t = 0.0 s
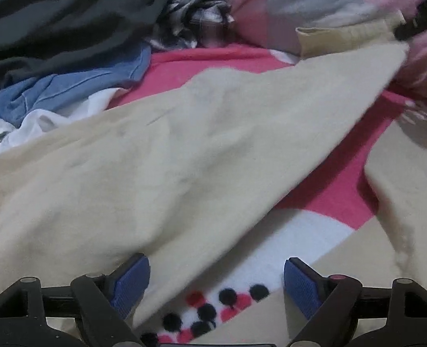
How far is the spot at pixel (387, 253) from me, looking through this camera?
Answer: around 16.9 cm
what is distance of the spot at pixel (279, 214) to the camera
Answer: around 19.5 cm
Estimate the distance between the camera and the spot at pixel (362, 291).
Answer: around 8.6 cm
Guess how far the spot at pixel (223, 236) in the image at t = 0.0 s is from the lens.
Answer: around 14.9 cm
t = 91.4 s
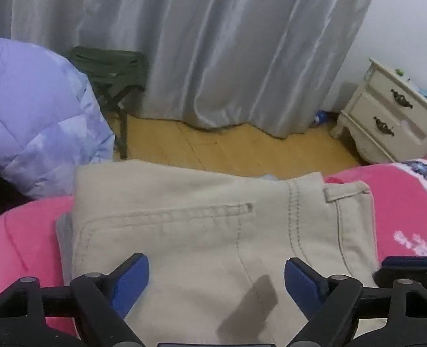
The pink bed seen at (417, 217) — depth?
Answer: around 41.2 cm
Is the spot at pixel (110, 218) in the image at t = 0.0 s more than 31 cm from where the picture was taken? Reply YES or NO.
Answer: NO
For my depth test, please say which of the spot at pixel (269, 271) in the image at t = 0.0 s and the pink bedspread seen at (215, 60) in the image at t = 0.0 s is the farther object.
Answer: the pink bedspread seen at (215, 60) in the image at t = 0.0 s
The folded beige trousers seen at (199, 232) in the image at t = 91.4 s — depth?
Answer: around 14.0 cm
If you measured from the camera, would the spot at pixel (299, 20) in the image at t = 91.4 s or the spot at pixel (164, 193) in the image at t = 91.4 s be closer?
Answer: the spot at pixel (164, 193) in the image at t = 91.4 s
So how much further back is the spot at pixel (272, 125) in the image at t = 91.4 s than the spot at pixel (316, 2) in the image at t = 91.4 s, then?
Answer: around 37.5 cm
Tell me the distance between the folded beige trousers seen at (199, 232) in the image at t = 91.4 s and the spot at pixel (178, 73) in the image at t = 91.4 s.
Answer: around 106.2 cm
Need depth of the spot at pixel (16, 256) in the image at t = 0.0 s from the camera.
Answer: around 12.5 cm
